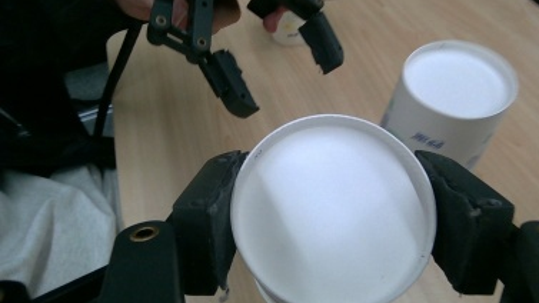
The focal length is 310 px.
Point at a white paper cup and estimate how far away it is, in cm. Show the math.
Pixel: (455, 92)
Edges: (401, 75), (498, 123)
Size in pixels = √((498 - 401)² + (123 - 75)²) = 108 px
Actual size ≈ 5.3 cm
Depth = focal length × actual size / size in pixels = 310 × 5.3 / 108 = 15.2 cm
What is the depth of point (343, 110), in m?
0.369
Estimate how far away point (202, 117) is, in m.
0.376
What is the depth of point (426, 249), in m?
0.077
